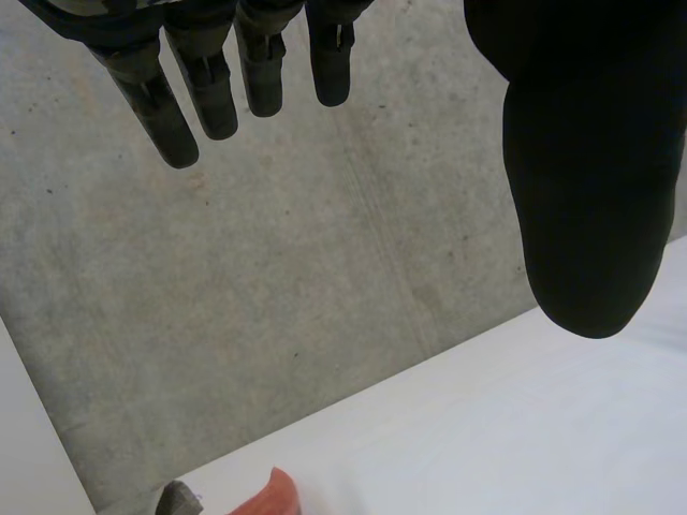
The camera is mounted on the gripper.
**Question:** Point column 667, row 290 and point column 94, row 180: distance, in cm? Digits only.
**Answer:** 86.2

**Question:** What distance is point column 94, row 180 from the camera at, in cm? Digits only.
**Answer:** 61.7

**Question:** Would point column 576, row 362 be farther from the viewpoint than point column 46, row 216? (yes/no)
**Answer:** no

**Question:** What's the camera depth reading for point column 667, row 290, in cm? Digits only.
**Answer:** 61.9

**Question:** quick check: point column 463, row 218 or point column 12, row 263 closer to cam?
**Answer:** point column 12, row 263

